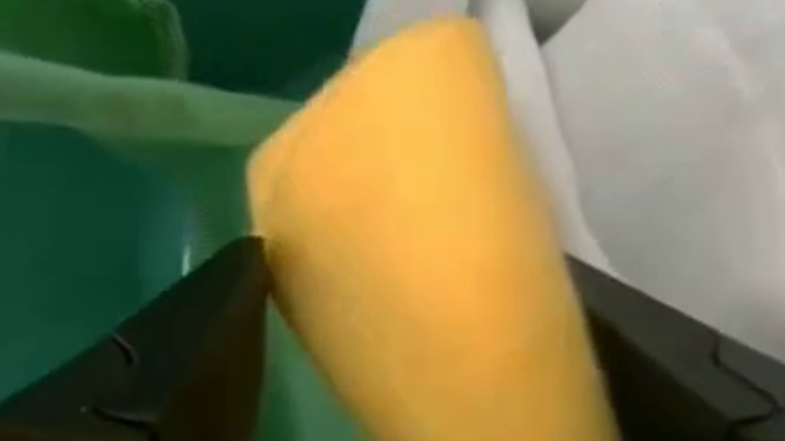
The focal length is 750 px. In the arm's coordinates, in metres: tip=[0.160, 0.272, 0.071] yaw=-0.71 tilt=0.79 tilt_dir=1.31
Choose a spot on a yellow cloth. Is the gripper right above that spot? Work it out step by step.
Yellow cloth: pixel (451, 301)
Spot straight below the gripper: (397, 276)
Error right in the picture ≈ 0.015 m
Error up in the picture ≈ -0.008 m
Picture right, in the arm's axes = (cos(yaw), sin(yaw)) = (cos(-0.71), sin(-0.71)) = (0.758, -0.652)
Picture up, in the arm's axes = (-sin(yaw), cos(yaw)) = (0.652, 0.758)
Move = error right × picture right + error up × picture up = 0.015 × (0.758, -0.652) + (-0.008) × (0.652, 0.758) = (0.006, -0.016) m
Goal = tip + move = (0.160, 0.272) + (0.006, -0.016) = (0.166, 0.256) m
Length of the move = √(0.006² + (-0.016)²) = 0.017 m
Lined up (within 0.02 m)? 0.017 < 0.02, so yes
